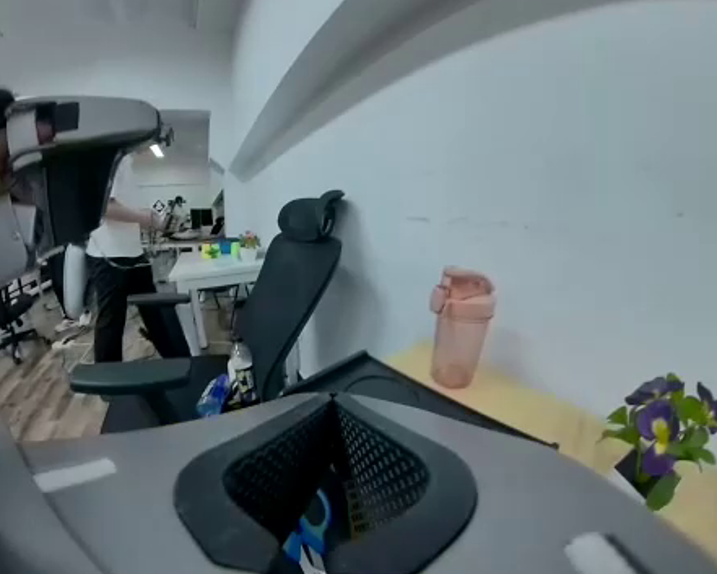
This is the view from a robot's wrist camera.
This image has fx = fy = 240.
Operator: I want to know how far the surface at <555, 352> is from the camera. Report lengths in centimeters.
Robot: About 32.9 cm.
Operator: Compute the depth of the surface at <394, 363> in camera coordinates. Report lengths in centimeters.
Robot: About 42.8 cm.
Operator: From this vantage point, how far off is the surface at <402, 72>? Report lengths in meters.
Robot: About 0.445 m.
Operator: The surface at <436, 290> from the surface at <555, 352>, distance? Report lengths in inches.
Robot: About 9.0 in.
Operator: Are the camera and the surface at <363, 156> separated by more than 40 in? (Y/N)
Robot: N.
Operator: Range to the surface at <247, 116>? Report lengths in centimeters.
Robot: About 109.5 cm.
